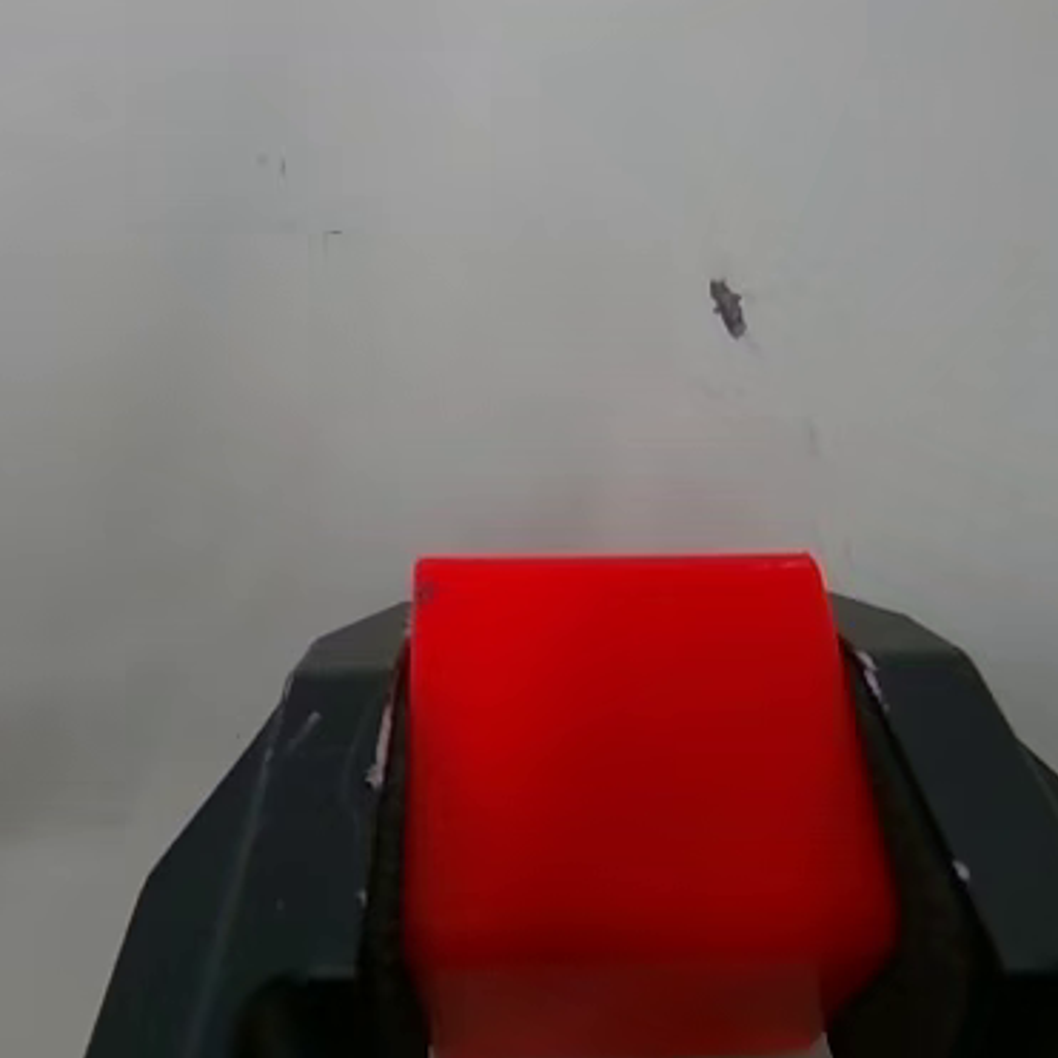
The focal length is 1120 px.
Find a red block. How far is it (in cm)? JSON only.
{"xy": [645, 851], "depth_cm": 6.7}
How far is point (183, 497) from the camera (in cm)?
11.6
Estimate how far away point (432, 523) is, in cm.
11.1
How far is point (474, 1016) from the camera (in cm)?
7.2
